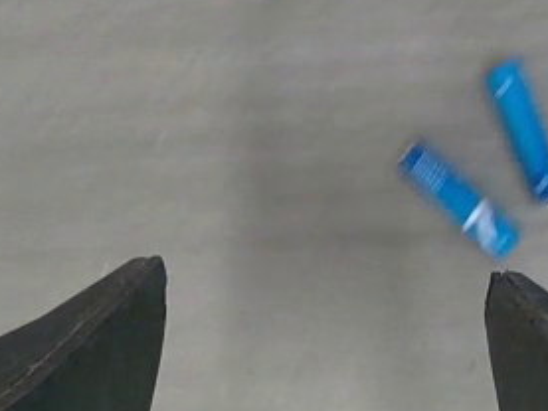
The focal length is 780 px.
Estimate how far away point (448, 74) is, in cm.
23.8
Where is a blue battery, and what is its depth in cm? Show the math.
Pixel: (424, 164)
Edge pixels: (406, 150), (512, 249)
Apparent span = sqrt((512 - 406)^2 + (249 - 150)^2) = 145 px
Physical span: about 4.3 cm
Depth = focal length * physical span / apparent span = 780 * 4.3 / 145 = 23.1 cm
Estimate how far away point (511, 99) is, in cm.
22.8
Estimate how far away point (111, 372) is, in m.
0.117
